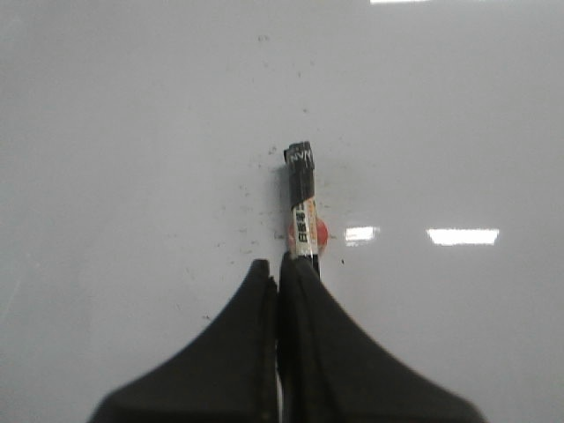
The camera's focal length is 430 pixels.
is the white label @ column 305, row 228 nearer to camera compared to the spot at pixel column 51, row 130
yep
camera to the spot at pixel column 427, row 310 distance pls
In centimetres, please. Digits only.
31.7
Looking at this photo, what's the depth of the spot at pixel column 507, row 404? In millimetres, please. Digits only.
305
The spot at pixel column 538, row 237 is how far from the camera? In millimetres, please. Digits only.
318
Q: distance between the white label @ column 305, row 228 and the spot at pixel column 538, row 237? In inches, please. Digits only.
6.8
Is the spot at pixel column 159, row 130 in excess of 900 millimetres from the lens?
nope
